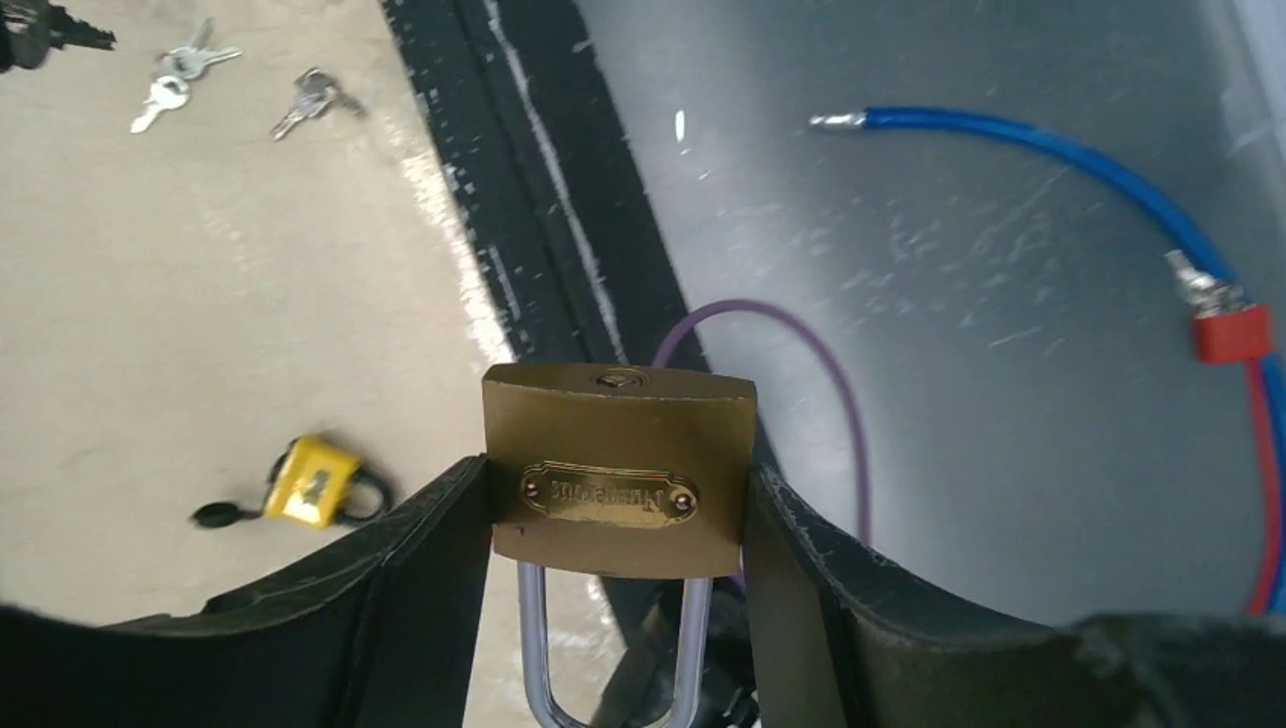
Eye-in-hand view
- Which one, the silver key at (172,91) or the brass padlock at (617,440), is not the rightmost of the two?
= the silver key
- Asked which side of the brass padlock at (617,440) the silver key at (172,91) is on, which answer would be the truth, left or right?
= left
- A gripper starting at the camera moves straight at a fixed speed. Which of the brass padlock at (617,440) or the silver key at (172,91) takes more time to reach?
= the silver key
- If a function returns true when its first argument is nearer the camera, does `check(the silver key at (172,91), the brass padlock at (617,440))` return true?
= no
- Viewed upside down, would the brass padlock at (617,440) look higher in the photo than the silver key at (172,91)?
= yes
